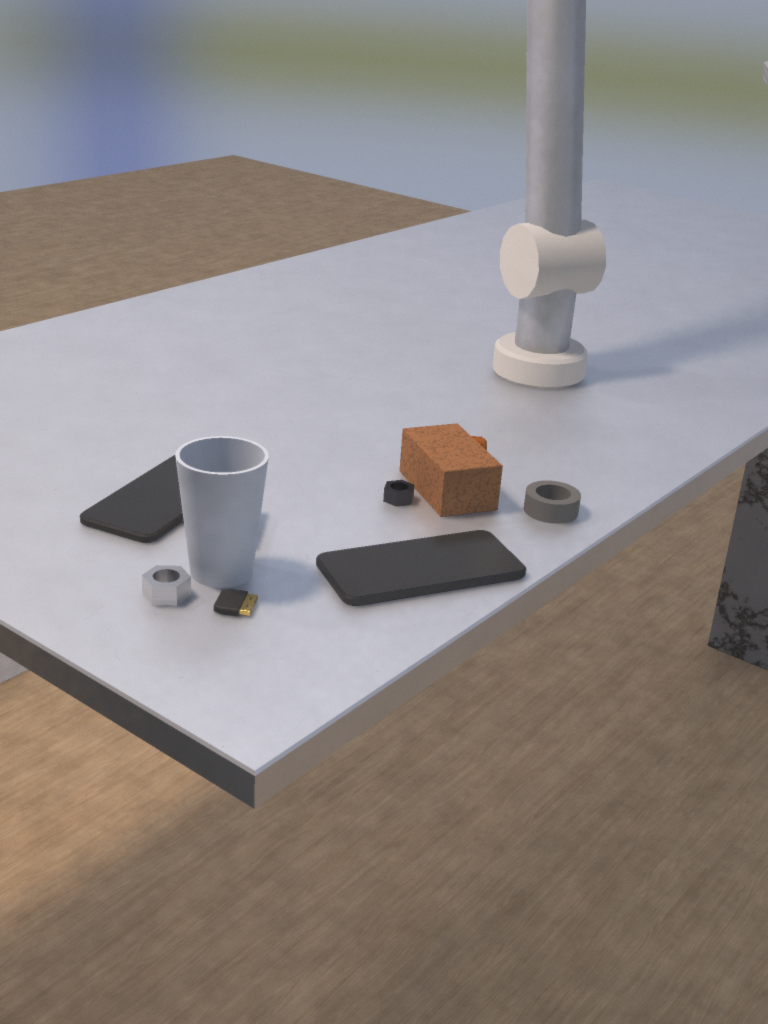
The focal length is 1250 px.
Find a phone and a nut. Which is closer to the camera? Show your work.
Phone: pixel (140, 506), depth ≈ 107.2 cm
Nut: pixel (166, 585), depth ≈ 94.0 cm
Compare the depths: 94.0 < 107.2
Closer to the camera: nut
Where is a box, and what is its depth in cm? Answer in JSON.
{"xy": [450, 469], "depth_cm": 109.1}
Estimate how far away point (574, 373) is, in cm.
141.4
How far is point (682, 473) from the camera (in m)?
1.226
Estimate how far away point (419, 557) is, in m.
1.022
